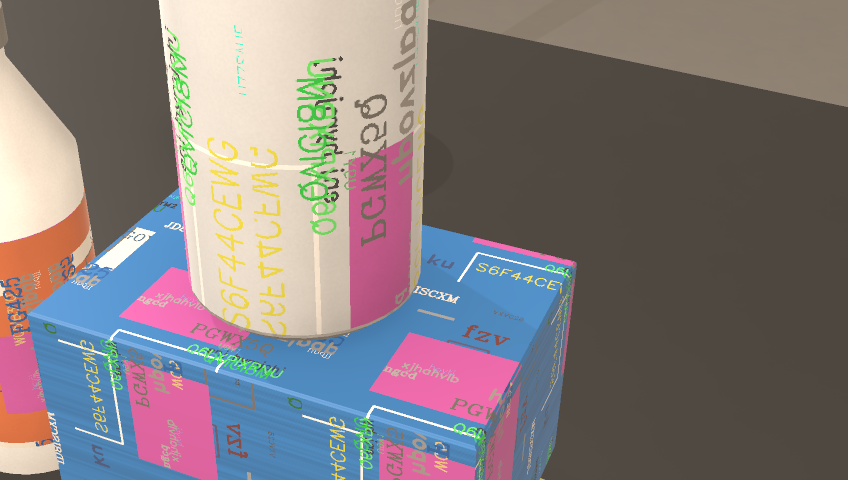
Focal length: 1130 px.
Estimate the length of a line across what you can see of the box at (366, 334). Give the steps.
Real size ≈ 15.6 cm
Edges: (31, 334), (567, 334)
Size in pixels = 567 − 31 = 536 px
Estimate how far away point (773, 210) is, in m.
0.664
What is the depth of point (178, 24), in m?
0.261
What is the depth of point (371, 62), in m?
0.261
